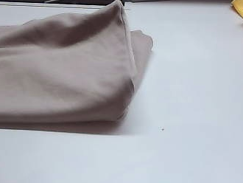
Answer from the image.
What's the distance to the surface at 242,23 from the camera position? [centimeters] 61.7 cm
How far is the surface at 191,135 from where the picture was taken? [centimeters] 33.7 cm
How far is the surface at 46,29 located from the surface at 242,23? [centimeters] 36.1 cm
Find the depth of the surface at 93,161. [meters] 0.303 m
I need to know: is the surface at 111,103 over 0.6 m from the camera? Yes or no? no
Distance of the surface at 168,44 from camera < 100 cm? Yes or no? yes
